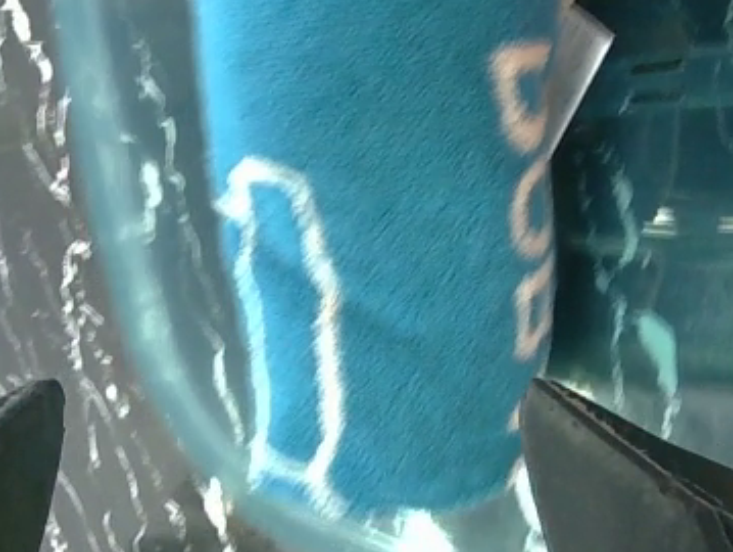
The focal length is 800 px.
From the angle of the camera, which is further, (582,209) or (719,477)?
(582,209)

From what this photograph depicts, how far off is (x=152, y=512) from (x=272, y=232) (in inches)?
11.74

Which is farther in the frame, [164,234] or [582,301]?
[164,234]

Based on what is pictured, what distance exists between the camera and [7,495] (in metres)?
0.11

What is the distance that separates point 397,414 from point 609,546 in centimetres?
9.0

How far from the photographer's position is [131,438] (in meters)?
0.43

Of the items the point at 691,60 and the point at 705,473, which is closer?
the point at 705,473

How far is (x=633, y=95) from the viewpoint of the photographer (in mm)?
225

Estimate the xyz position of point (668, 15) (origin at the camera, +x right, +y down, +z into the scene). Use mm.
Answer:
(78, -67, 215)

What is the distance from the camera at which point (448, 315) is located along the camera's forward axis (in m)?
0.19

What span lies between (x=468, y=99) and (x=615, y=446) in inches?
3.41

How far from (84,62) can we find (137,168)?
0.06 meters

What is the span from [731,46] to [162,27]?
0.21 m

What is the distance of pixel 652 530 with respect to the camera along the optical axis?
0.10 meters

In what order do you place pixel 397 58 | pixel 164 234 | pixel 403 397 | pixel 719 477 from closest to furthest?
pixel 719 477 < pixel 397 58 < pixel 403 397 < pixel 164 234

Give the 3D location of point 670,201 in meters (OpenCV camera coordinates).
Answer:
(0.083, -0.020, 0.228)

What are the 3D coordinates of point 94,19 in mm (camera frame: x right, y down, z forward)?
(-121, -114, 349)

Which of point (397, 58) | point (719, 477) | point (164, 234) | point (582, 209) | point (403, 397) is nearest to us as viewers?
point (719, 477)

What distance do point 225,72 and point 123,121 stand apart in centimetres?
18.7

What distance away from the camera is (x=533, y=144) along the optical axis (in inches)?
7.08

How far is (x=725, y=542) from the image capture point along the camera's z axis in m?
0.08

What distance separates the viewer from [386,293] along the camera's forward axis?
0.19 metres

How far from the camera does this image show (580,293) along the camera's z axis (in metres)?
0.25
